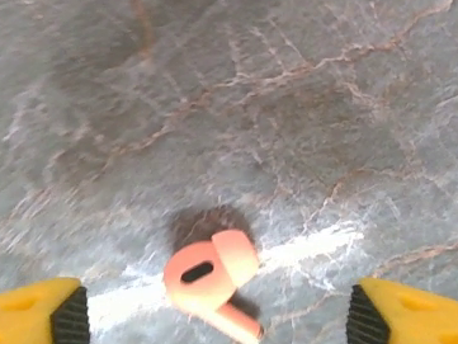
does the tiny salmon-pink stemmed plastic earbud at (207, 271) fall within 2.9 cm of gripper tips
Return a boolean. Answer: True
